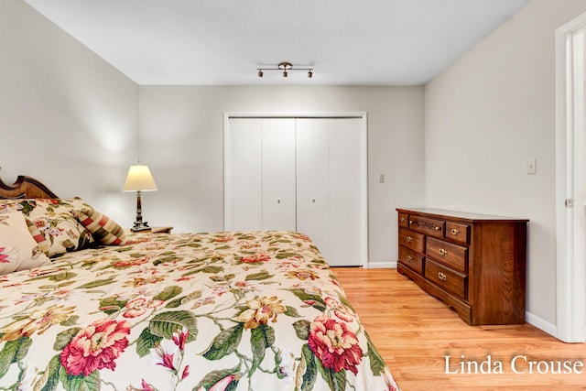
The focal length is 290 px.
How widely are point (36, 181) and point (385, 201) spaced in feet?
11.8

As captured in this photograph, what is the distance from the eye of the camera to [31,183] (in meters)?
2.12

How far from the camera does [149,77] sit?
3.51 meters

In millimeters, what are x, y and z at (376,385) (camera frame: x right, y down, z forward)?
(207, 471, 720)

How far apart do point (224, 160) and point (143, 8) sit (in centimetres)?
188

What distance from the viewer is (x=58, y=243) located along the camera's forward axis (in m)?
1.64

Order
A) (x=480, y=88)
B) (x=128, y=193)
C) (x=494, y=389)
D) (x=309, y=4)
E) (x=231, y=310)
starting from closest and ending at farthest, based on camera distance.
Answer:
(x=231, y=310) → (x=494, y=389) → (x=309, y=4) → (x=480, y=88) → (x=128, y=193)

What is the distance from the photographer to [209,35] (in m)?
2.60

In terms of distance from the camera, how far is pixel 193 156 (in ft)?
12.5

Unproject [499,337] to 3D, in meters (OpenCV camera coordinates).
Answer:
(1.47, 1.01, 2.07)

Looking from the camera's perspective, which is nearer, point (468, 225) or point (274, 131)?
point (468, 225)

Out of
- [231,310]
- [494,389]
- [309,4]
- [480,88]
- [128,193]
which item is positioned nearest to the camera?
[231,310]

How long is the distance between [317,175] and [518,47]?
2354 mm

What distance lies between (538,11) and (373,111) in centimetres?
191

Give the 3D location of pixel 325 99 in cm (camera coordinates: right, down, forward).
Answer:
(43, -128, 387)

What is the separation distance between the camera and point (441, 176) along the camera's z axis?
11.6 ft

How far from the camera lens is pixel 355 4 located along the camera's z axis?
216 cm

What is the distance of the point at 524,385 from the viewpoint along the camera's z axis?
5.12 ft

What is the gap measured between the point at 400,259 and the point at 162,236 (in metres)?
2.79

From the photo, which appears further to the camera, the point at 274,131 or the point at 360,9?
the point at 274,131

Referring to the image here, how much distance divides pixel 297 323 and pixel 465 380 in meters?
1.43

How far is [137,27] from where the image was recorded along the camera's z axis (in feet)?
8.11

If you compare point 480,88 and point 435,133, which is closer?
point 480,88
